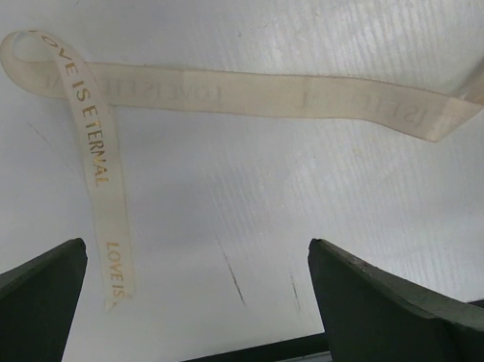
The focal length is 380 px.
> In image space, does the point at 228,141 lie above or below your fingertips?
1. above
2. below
1.
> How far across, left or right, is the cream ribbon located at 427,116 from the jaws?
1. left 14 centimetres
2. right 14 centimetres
2.
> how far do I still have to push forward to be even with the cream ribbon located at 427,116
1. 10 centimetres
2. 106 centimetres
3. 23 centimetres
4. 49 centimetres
1.
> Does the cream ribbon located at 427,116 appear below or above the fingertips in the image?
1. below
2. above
2.
